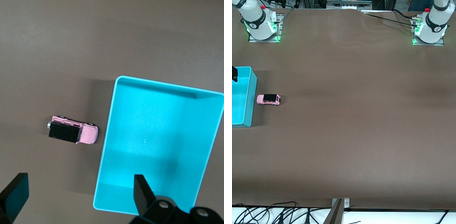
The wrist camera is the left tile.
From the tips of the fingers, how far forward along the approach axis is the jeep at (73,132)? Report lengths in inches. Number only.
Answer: 11.2
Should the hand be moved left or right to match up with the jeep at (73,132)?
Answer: left
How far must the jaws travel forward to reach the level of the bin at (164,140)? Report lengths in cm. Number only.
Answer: 32.5
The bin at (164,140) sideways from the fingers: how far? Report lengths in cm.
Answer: 20.5 to the right
